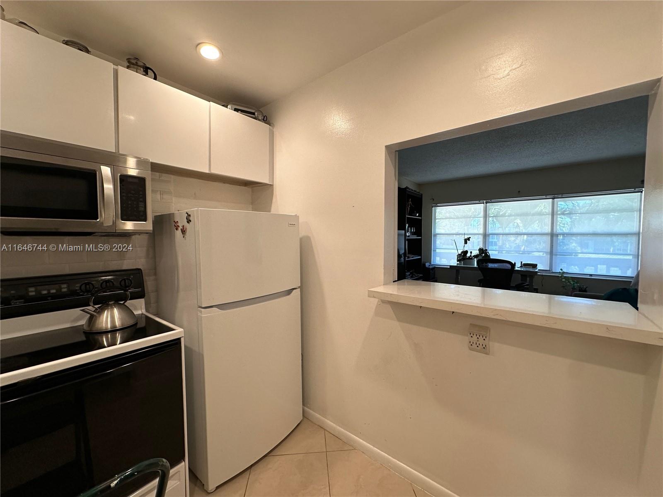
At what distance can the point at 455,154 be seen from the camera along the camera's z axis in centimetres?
360

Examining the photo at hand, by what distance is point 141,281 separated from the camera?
155 centimetres

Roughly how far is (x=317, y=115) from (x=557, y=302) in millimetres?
1757

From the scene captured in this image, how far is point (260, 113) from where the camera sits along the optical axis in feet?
6.63

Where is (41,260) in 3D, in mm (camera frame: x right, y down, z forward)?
(-1489, 63, 1326)

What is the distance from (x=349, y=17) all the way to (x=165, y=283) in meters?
1.81

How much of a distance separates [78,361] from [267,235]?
0.98 metres

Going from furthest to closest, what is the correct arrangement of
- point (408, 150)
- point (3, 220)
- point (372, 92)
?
point (408, 150) → point (372, 92) → point (3, 220)

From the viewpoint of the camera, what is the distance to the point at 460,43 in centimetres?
124

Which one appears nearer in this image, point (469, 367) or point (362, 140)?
point (469, 367)

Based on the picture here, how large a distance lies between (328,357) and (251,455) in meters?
0.72

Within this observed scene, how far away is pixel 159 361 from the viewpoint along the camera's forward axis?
46.9 inches

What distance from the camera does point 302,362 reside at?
2039mm

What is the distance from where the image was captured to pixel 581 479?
104cm

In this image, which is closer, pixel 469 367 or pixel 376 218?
pixel 469 367

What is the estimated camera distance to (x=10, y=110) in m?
1.07

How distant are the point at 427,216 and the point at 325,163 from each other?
4.80 m

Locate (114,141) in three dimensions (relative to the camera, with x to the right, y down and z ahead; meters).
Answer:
(-1.13, -0.55, 1.34)

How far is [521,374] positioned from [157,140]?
87.7 inches

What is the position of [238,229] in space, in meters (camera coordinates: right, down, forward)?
(-0.53, -0.11, 1.47)

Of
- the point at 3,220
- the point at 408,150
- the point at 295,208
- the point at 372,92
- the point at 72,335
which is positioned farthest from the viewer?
the point at 408,150

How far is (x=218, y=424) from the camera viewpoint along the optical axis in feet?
4.62
